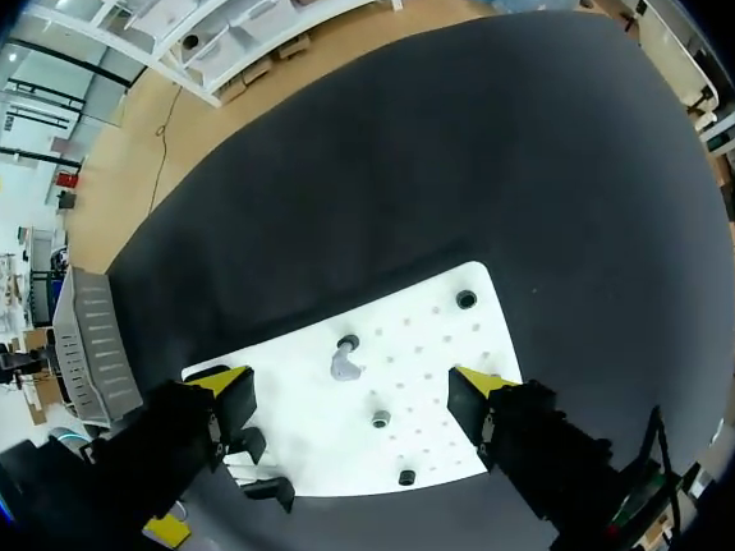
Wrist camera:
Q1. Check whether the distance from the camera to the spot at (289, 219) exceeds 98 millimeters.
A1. yep

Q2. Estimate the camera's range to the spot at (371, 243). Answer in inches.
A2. 7.2

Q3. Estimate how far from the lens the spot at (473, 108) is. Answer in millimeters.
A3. 161

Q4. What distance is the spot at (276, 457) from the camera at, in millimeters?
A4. 197

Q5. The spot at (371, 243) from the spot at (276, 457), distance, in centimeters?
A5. 20.7

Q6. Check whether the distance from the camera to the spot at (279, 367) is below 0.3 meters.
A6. yep

